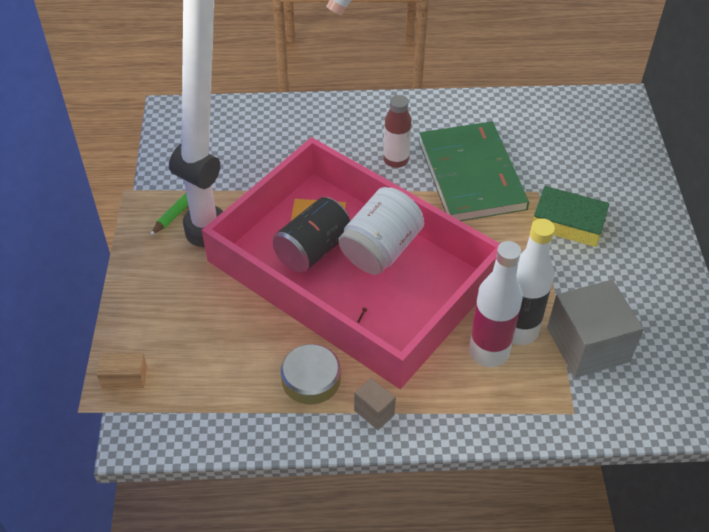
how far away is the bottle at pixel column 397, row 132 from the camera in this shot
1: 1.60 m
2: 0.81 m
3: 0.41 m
1
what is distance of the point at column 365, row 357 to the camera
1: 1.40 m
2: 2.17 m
1
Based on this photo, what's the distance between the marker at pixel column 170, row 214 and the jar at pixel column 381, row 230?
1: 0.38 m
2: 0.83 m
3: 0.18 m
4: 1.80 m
1
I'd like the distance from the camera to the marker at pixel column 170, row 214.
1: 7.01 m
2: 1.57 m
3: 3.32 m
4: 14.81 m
2
